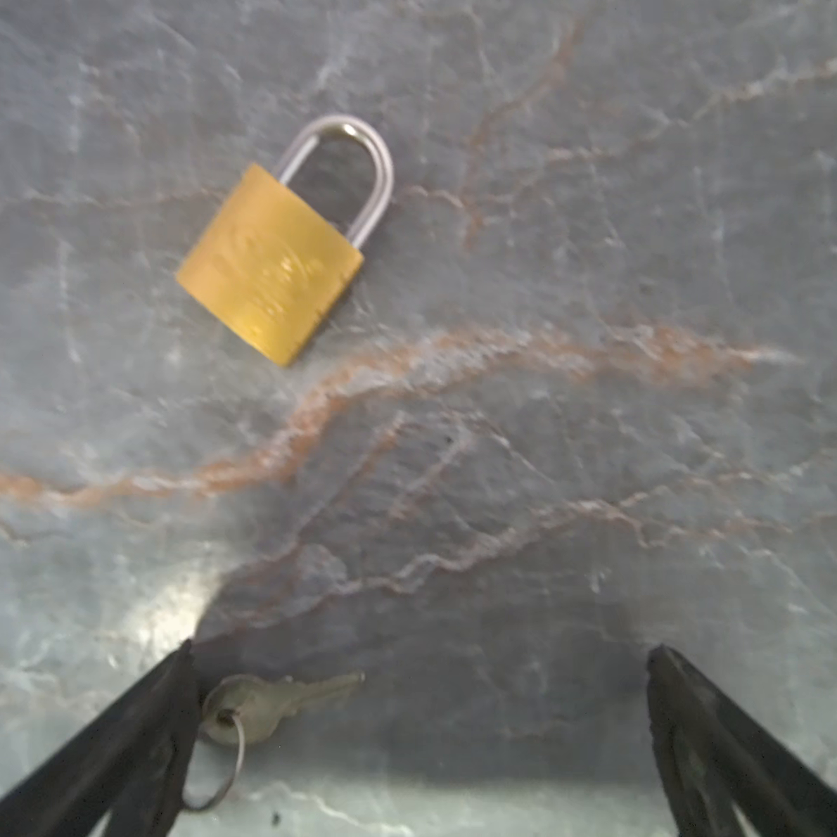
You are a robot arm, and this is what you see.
Is the strip of image to the left of the brass padlock wider than the strip to its right? Answer: No
Which half of the photo could you skip when looking for the small brass key near [262, 701], left or right? Answer: Right
